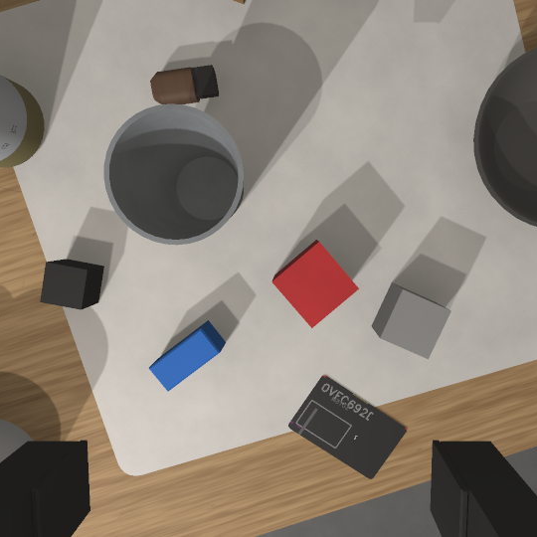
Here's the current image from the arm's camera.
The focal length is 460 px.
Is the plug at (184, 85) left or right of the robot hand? Left
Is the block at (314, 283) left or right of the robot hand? Right
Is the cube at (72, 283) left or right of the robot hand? Left
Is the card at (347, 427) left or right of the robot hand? Right
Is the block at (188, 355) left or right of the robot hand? Left
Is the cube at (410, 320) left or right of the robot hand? Right
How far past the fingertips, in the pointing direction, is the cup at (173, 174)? 9.9 inches
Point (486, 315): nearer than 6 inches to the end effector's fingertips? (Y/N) N
